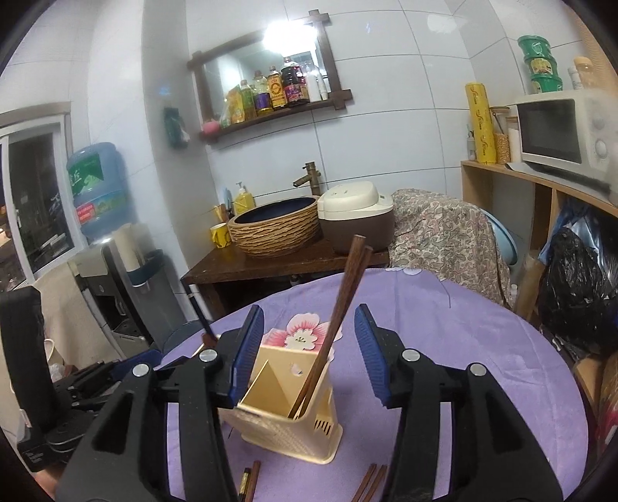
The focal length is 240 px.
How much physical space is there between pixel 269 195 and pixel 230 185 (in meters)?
0.224

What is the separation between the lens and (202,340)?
0.223 metres

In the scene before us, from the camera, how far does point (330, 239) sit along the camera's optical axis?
73.0 cm

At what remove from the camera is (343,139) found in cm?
100.6

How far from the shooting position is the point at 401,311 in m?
0.415

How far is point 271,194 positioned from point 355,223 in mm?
637

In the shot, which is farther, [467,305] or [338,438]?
[467,305]

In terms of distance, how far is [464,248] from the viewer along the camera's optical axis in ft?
2.103

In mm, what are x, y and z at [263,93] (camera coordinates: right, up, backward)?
(-204, 696, -882)

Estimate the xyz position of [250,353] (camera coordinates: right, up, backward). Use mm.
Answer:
(-26, -46, -95)

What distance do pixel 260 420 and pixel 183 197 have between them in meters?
1.001

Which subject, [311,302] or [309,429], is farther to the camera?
[311,302]

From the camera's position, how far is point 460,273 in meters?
0.664

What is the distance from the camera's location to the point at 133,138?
71.5 cm

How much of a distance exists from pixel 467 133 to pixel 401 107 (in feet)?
1.198

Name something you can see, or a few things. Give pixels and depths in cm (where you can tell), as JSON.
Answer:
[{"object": "draped chair", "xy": [443, 232], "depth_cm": 62.6}, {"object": "cream utensil holder", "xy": [286, 409]}]

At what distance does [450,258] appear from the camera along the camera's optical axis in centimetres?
64.8

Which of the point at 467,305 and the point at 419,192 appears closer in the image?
the point at 467,305
